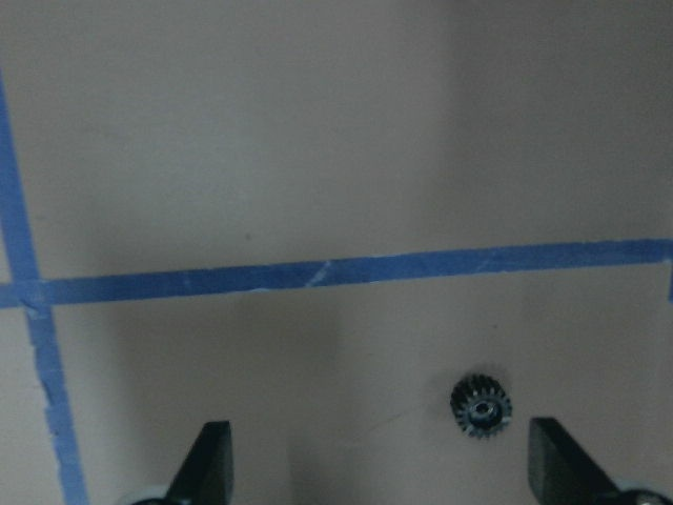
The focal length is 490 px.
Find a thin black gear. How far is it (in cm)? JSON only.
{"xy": [480, 402], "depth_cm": 19.2}
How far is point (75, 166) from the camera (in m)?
0.168
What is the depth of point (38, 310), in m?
0.179
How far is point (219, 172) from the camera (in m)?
0.170
